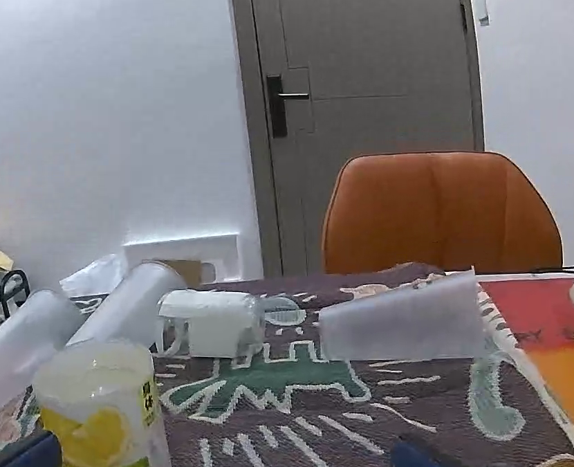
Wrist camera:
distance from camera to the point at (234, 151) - 1.87 m
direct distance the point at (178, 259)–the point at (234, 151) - 0.46 m
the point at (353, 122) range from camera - 1.85 m
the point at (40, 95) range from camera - 1.82 m
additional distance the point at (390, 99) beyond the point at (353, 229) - 0.91 m
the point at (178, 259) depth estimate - 1.91 m
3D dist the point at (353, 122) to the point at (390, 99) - 0.16 m
